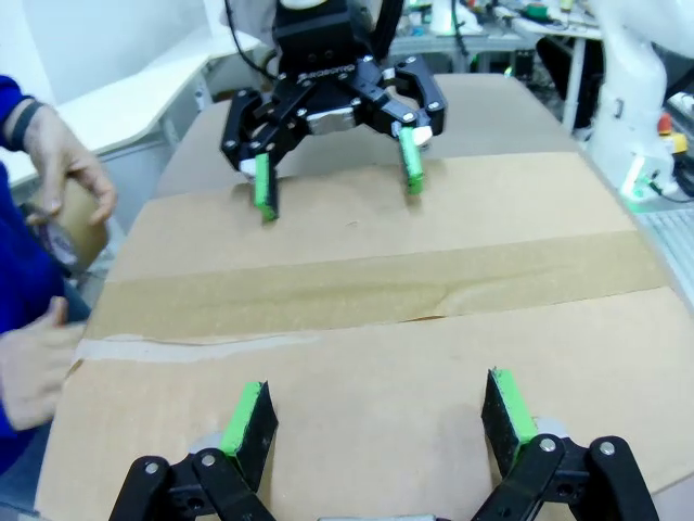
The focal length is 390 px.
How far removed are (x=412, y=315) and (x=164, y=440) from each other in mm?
124

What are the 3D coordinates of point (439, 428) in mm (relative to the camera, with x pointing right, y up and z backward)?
(35, -61, -136)

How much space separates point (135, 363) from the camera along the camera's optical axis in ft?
0.565

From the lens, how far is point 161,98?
0.793m

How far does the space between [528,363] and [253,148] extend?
0.203 metres

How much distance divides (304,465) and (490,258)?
0.138m

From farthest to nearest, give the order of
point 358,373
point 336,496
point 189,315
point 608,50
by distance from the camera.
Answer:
point 608,50 → point 189,315 → point 358,373 → point 336,496

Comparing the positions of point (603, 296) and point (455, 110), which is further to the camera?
point (455, 110)

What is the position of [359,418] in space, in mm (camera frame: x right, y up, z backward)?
(5, -58, -143)

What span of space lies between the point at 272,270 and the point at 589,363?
0.553 ft

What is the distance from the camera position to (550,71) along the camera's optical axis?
1.650 metres

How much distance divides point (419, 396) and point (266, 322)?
86 mm

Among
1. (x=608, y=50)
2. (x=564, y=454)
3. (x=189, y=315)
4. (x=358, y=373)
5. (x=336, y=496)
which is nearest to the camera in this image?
(x=564, y=454)

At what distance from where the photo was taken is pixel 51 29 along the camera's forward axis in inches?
43.25

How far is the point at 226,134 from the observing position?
250 mm

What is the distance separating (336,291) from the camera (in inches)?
7.95

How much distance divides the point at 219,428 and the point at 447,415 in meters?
0.091

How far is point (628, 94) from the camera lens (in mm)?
460

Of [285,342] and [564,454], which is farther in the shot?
[285,342]

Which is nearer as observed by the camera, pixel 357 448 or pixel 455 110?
pixel 357 448

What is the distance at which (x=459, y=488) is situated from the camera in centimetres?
11.8

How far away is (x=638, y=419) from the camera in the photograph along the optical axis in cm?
12.0

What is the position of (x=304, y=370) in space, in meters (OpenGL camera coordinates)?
(-0.018, -0.044, -0.161)
